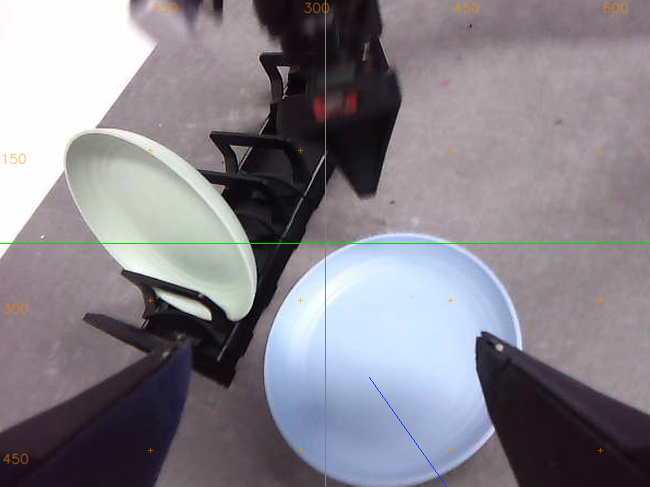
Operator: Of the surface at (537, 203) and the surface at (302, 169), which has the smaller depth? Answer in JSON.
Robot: {"answer": "surface at (537, 203)"}
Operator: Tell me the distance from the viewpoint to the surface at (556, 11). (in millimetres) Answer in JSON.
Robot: {"answer_mm": 515}
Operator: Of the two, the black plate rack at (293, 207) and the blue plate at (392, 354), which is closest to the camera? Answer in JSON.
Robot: {"answer": "blue plate"}
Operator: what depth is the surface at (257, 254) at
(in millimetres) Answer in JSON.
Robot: {"answer_mm": 482}
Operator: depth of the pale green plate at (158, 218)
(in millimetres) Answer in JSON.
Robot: {"answer_mm": 442}
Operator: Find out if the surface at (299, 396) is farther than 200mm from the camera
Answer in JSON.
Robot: {"answer": true}
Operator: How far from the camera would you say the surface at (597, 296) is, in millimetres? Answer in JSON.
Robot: {"answer_mm": 355}
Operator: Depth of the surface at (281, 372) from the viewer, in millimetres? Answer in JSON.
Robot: {"answer_mm": 402}
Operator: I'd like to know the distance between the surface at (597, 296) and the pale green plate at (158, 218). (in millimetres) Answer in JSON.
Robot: {"answer_mm": 359}
